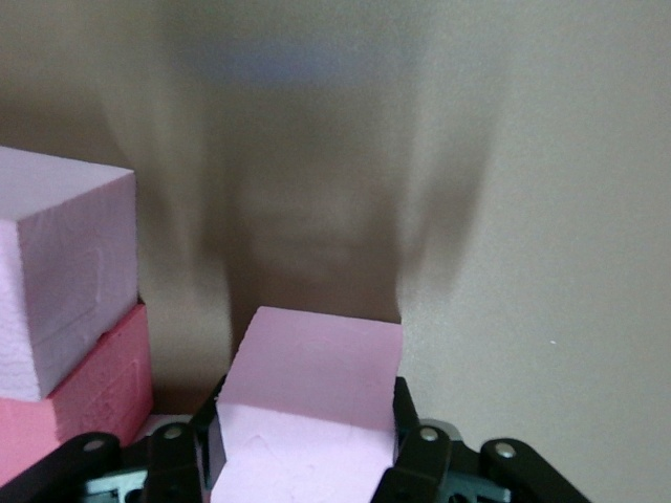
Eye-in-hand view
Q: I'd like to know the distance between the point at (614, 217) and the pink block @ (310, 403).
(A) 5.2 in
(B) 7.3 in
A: (A)
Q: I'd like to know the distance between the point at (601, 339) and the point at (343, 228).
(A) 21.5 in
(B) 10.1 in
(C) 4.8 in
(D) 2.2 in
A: (C)
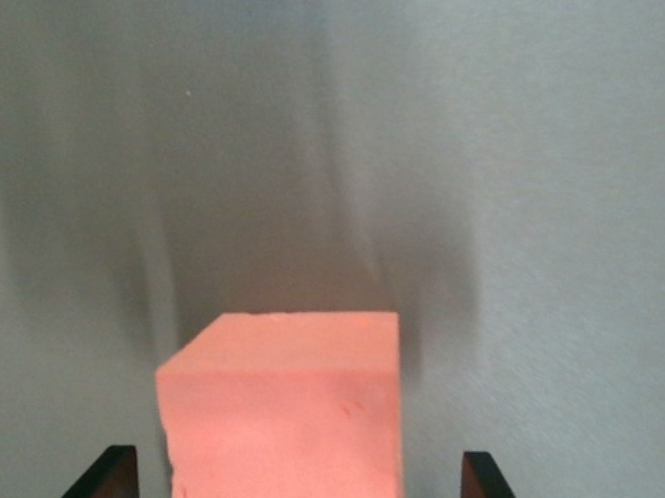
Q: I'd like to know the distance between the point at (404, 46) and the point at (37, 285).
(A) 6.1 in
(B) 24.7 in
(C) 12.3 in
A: (A)
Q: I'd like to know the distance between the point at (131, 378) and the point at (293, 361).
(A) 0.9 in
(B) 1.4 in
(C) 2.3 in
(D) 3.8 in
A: (D)
